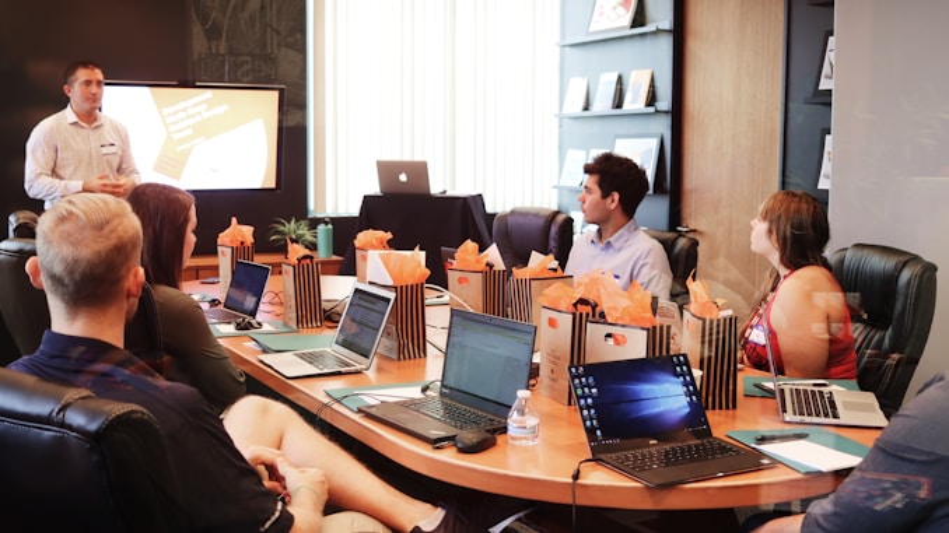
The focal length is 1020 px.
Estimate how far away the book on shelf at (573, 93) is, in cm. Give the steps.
Edge pixels: (575, 76), (575, 113)
Actual size ≈ 26.1 cm
Size in pixels = 113 − 76 = 37 px
Distance = focal length × actual size ÷ size in pixels = 1020 × 26.1 ÷ 37 = 719.5 cm
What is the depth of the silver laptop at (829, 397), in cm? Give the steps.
Edge pixels: (771, 381), (887, 422)
Actual size ≈ 29.9 cm
Size in pixels = √((887 − 771)² + (422 − 381)²) = 123 px
Distance = focal length × actual size ÷ size in pixels = 1020 × 29.9 ÷ 123 = 248.0 cm
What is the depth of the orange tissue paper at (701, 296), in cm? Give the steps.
Edge pixels: (691, 274), (717, 317)
Actual size ≈ 12.8 cm
Size in pixels = √((717 − 691)² + (317 − 274)²) = 50 px
Distance = focal length × actual size ÷ size in pixels = 1020 × 12.8 ÷ 50 = 261.1 cm
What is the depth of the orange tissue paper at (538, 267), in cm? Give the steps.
Edge pixels: (512, 273), (561, 272)
Actual size ≈ 15.3 cm
Size in pixels = √((561 − 512)² + (273 − 272)²) = 49 px
Distance = focal length × actual size ÷ size in pixels = 1020 × 15.3 ÷ 49 = 318.5 cm
